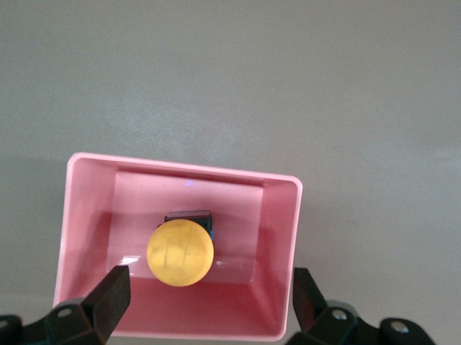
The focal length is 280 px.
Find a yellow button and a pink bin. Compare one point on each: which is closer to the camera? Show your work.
Yellow button: at (180, 246), depth ≈ 15.8 cm
Pink bin: at (119, 197), depth ≈ 23.1 cm
Compare the depths: 15.8 < 23.1
Closer to the camera: yellow button
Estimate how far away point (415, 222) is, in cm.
26.9
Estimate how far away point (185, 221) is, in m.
0.16
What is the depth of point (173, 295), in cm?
21.8
